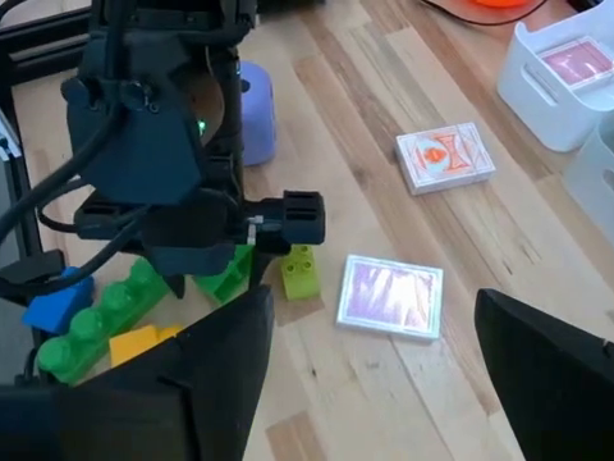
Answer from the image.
Pixel (x=232, y=132) is at a depth of 287mm.
Checking pixel (x=321, y=363) against pixel (x=479, y=31), the farther from the camera turns out to be pixel (x=479, y=31).
Pixel (x=273, y=354) has a depth from the camera of 377mm.
Along the camera's viewing axis, pixel (x=291, y=153) is 469mm out.
Ranking pixel (x=63, y=263) and pixel (x=416, y=324) by depth, the farther comes out as pixel (x=63, y=263).
The distance from pixel (x=479, y=31) to pixel (x=321, y=363) is 474mm.
